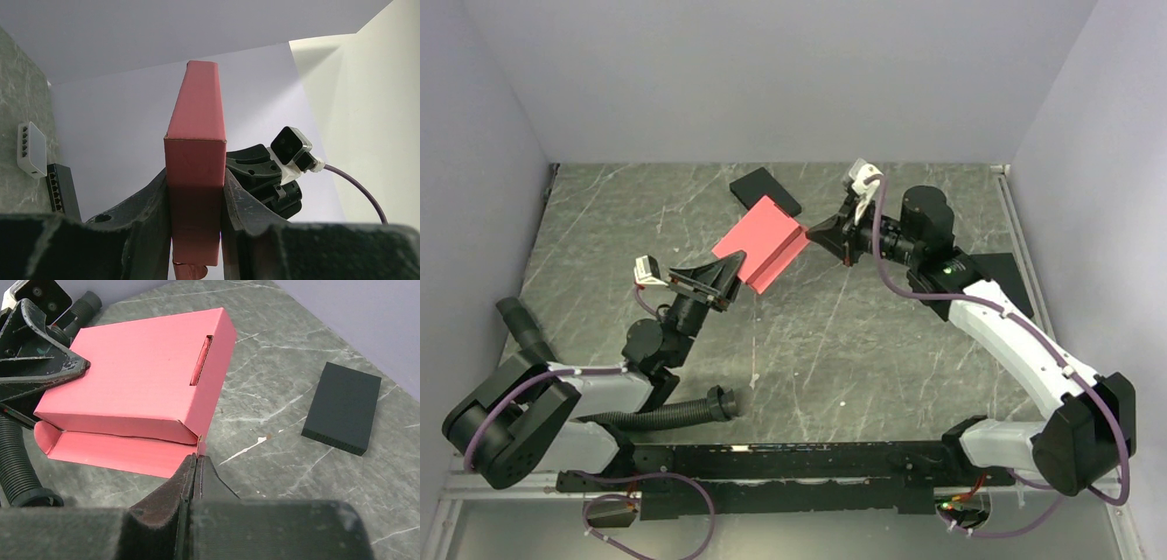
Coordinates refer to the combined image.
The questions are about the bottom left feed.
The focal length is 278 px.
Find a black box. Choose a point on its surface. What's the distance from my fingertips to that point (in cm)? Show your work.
Where the fingertips would meet: pixel (198, 461), depth ≈ 14.9 cm
Black box: pixel (343, 406), depth ≈ 46.8 cm
Ahead = object depth - fingertip depth = 46.8 - 14.9 = 31.9 cm
Right of the fingertips ≈ 23.2 cm
Down from the fingertips ≈ -5.4 cm
Straight-line distance = √(ahead² + right² + down²) = √(31.9² + 23.2² + (-5.4)²) = 39.8 cm
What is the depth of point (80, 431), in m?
0.197
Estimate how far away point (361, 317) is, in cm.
53.1
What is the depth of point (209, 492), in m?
0.090
